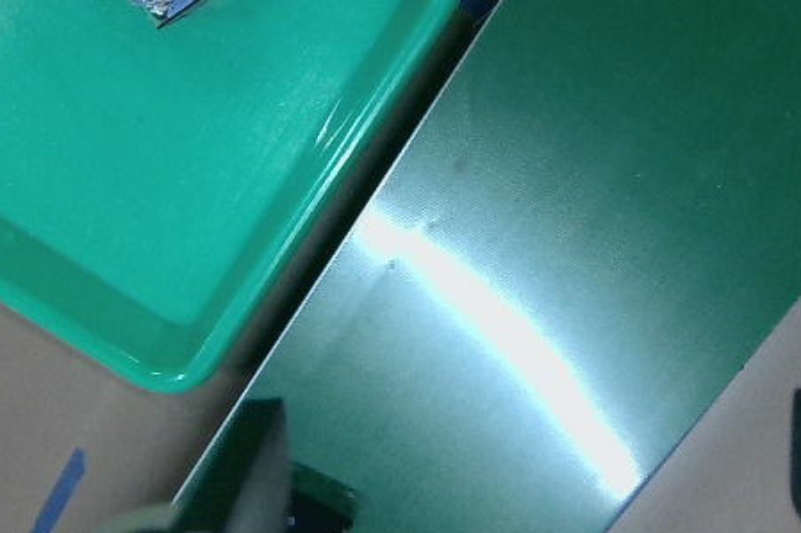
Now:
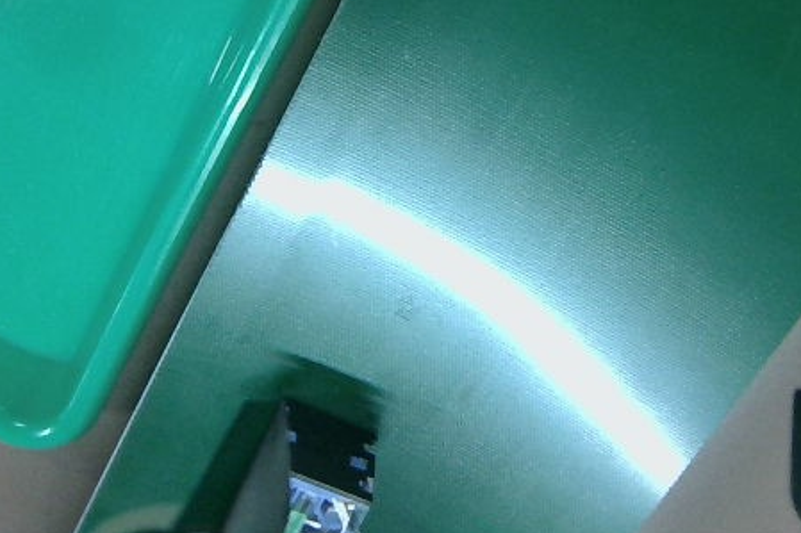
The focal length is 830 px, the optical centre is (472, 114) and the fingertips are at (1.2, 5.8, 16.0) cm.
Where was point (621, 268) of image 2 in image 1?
[622, 299]
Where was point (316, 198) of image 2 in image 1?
[398, 243]
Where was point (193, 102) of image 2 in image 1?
[319, 125]
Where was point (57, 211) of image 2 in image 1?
[199, 204]
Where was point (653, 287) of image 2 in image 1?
[644, 314]
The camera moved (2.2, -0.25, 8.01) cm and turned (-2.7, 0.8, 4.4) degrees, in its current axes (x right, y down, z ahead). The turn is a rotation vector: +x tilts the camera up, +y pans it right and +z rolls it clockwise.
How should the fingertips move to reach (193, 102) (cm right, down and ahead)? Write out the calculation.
Same point in image 1: (319, 125)
Lens distortion: small
Corrected for the turn = (319, 125) rotated by (2.7, -0.8, -4.4) degrees = (307, 98)
Parallax in x = 307 - 193 = 114 px
Pixels from centre = 307 - 472 = -165 px
Depth = (focal length × move right - pixels from centre × move ahead) / parallax = (830 × 2.2 - (-165) × 8.01) / 114 = (1826 - (-1321.65)) / 114 = 3147.65 / 114 = 27.6 cm
Right of the camera = (x - centre x) × depth / focal length = (193 - 472) × 27.6 / 830 = -9.3 cm
Down from the camera = (y - centre y) × depth / focal length = (102 - 114) × 27.6 / 830 = -0.4 cm
Offset = (right, down, depth) - fingertips = (-9.3, -0.4, 27.6) - (1.2, 5.8, 16.0) = (-10.5, -6.2, 11.6) cm
Between the fingers? no
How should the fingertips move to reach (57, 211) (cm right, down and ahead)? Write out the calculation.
Same point in image 1: (199, 204)
Lens distortion: small
Corrected for the turn = (199, 204) rotated by (2.7, -0.8, -4.4) degrees = (194, 186)
Parallax in x = 194 - 57 = 137 px
Pixels from centre = 194 - 472 = -278 px
Depth = (focal length × move right - pixels from centre × move ahead) / parallax = (830 × 2.2 - (-278) × 8.01) / 137 = (1826 - (-2226.78)) / 137 = 4052.78 / 137 = 29.6 cm
Right of the camera = (x - centre x) × depth / focal length = (57 - 472) × 29.6 / 830 = -14.8 cm
Down from the camera = (y - centre y) × depth / focal length = (211 - 114) × 29.6 / 830 = 3.5 cm
Offset = (right, down, depth) - fingertips = (-14.8, 3.5, 29.6) - (1.2, 5.8, 16.0) = (-16.0, -2.3, 13.6) cm
Between the fingers? no
